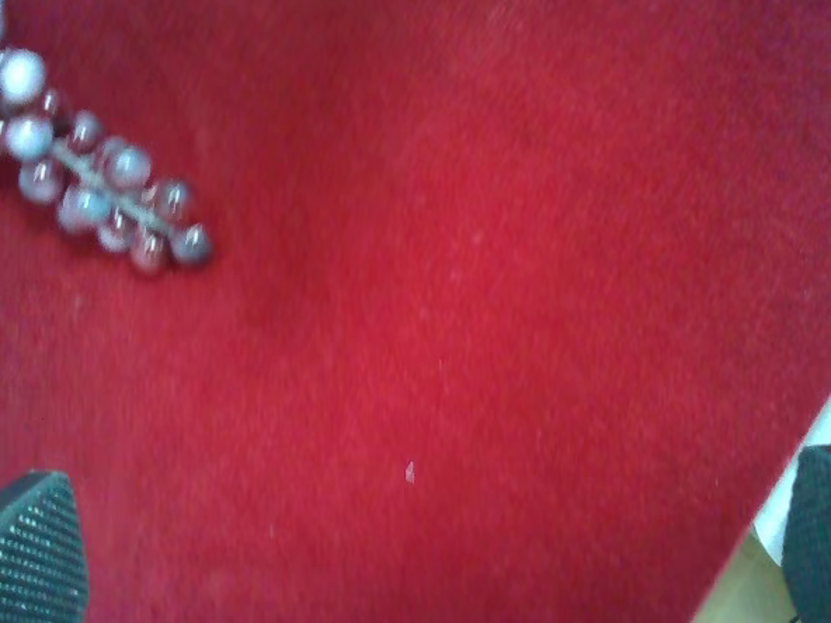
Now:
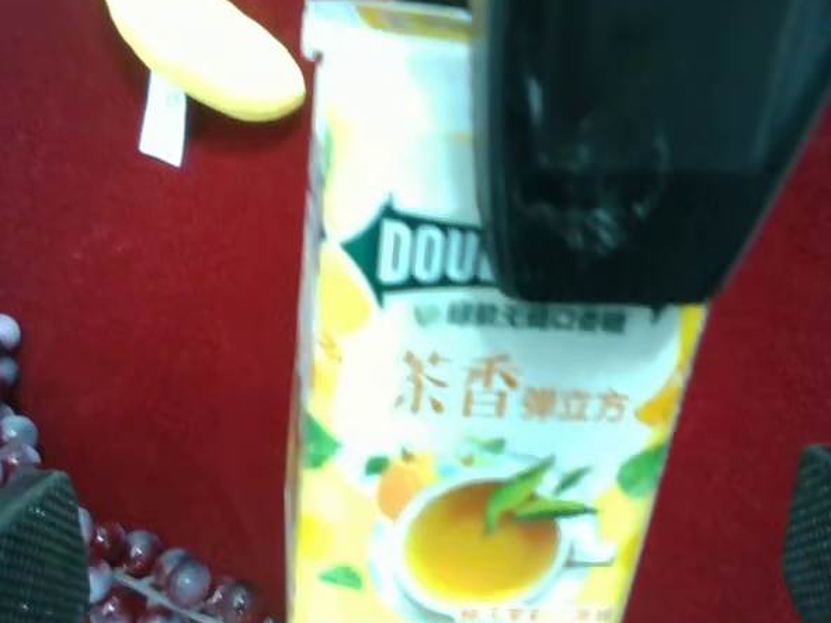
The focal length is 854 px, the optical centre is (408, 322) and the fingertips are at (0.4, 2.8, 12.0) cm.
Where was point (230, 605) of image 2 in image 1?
[165, 198]
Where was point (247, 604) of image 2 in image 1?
[181, 201]
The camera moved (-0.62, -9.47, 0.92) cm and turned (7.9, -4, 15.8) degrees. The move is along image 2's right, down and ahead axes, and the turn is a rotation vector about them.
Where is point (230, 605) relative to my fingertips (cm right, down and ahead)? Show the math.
Same point in image 1: (165, 198)
Lens distortion: small
With the camera's turn undone = (165, 198) rotated by (-7.9, 4, -15.8) degrees = (221, 377)
Shift in y = 377 - 605 = -228 px
Pixels from centre = 377 - 322 = 55 px
Depth = (focal length * move down - pixels from centre * move ahead) / shift = (854 * (-9.47) - 55 * 0.92) / (-228) = (-8087.38 - 50.6) / (-228) = -8137.98 / (-228) = 35.7 cm
Right of the camera = (x - centre x) * depth / focal length = (230 - 408) * 35.7 / 854 = -7.4 cm
Down from the camera = (y - centre y) * depth / focal length = (605 - 322) * 35.7 / 854 = 11.8 cm
Offset = (right, down, depth) - fingertips = (-7.4, 11.8, 35.7) - (0.4, 2.8, 12.0) = (-7.8, 9.0, 23.7) cm
Between the fingers? no
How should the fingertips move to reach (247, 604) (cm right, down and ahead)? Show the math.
Same point in image 1: (181, 201)
Lens distortion: small
With the camera's turn undone = (181, 201) rotated by (-7.9, 4, -15.8) degrees = (236, 376)
Shift in y = 376 - 604 = -228 px
Pixels from centre = 376 - 322 = 54 px
Depth = (focal length * move down - pixels from centre * move ahead) / shift = (854 * (-9.47) - 54 * 0.92) / (-228) = (-8087.38 - 49.68) / (-228) = -8137.06 / (-228) = 35.7 cm
Right of the camera = (x - centre x) * depth / focal length = (247 - 408) * 35.7 / 854 = -6.7 cm
Down from the camera = (y - centre y) * depth / focal length = (604 - 322) * 35.7 / 854 = 11.8 cm
Offset = (right, down, depth) - fingertips = (-6.7, 11.8, 35.7) - (0.4, 2.8, 12.0) = (-7.1, 9.0, 23.7) cm
Between the fingers? no
